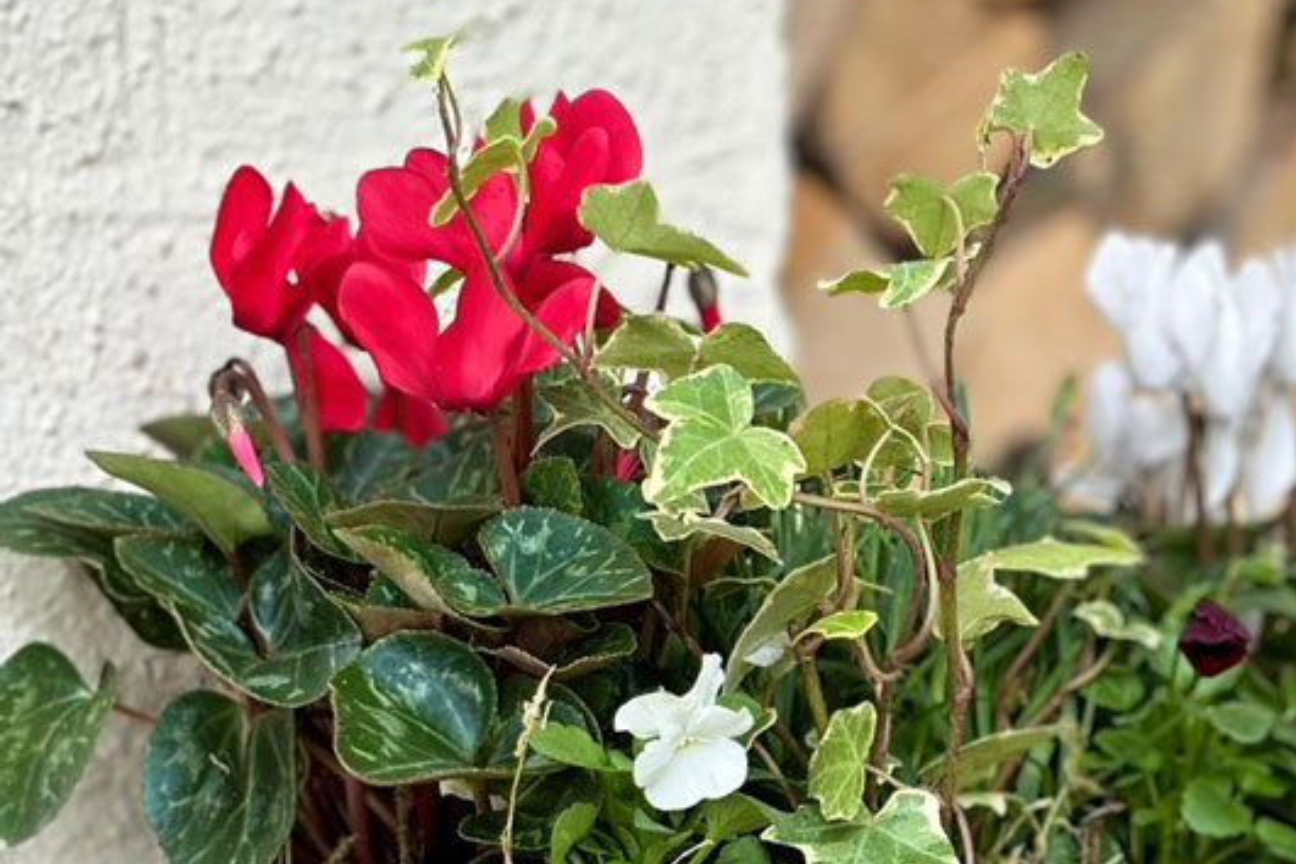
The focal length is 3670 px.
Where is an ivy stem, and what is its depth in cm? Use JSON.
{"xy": [962, 464], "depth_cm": 84.1}
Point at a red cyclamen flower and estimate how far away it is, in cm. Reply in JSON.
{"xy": [286, 284], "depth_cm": 88.9}
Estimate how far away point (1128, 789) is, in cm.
94.8
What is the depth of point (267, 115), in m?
0.993
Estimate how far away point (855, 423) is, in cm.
84.0
